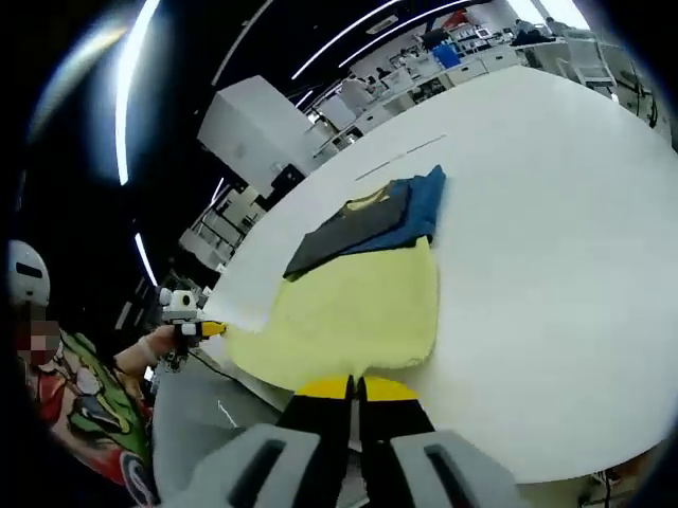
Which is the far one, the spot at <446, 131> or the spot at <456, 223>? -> The spot at <446, 131>
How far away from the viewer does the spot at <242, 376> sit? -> 15.1 in
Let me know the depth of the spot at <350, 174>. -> 27.0 in
